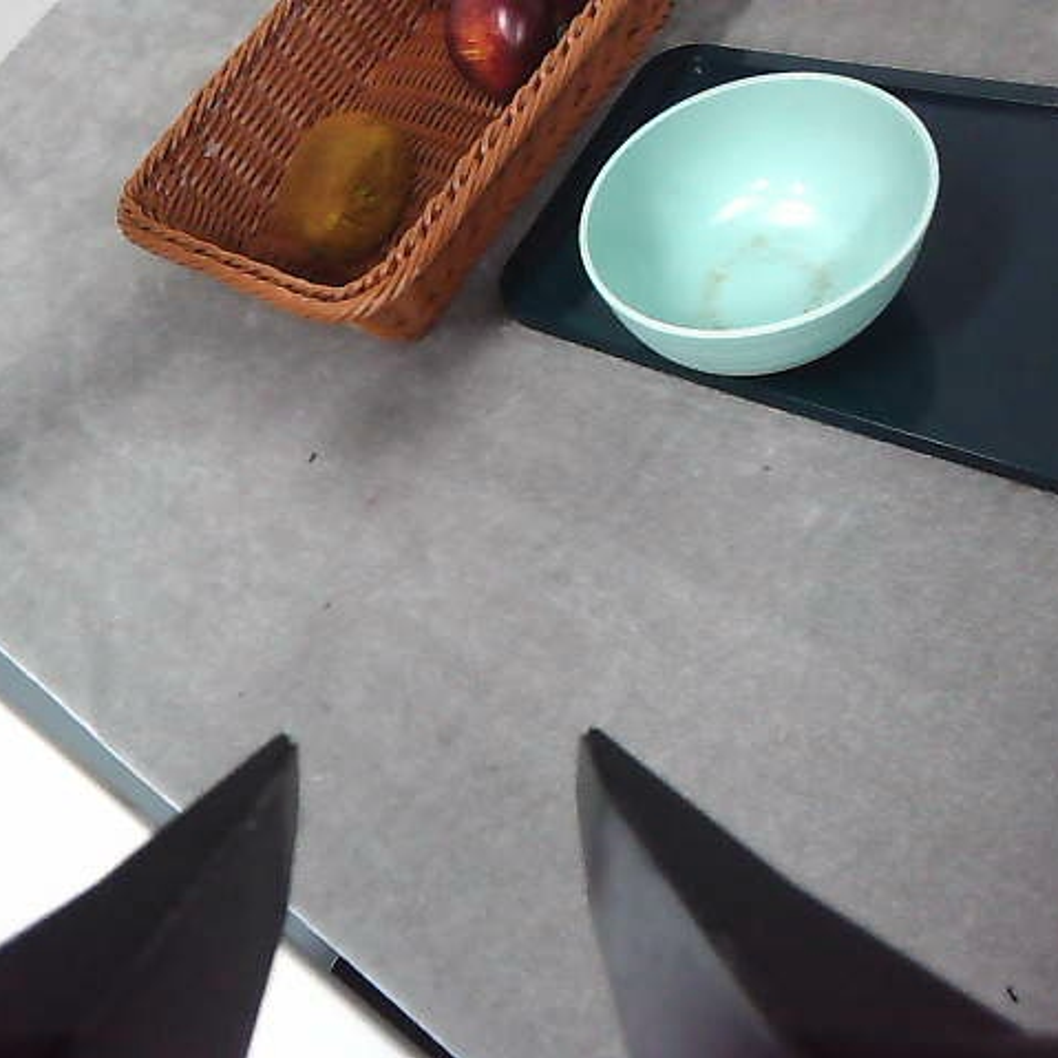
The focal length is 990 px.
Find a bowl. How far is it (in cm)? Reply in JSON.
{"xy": [760, 221], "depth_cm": 40.2}
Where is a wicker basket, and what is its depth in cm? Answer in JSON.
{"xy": [239, 157], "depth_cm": 52.2}
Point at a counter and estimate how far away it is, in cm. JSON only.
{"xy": [436, 597], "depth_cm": 39.1}
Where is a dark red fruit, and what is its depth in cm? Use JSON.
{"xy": [495, 34], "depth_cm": 44.3}
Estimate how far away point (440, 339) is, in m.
0.455
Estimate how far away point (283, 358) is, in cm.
48.9
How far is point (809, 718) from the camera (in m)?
0.319
